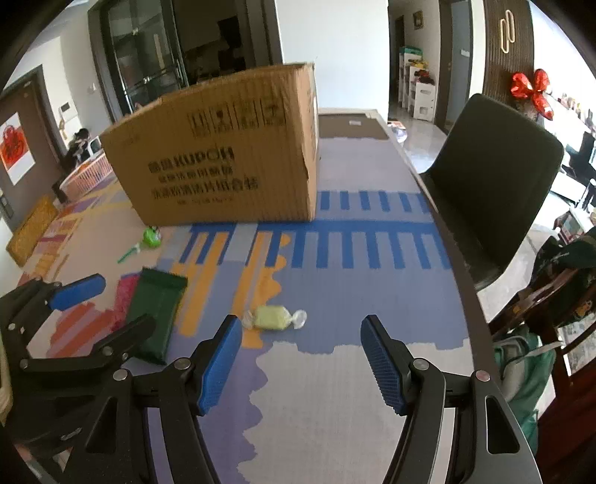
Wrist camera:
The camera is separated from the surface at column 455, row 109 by 2115 mm.
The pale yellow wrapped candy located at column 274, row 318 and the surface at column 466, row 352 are 153 mm apart.
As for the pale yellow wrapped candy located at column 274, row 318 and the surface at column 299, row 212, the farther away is the surface at column 299, row 212.
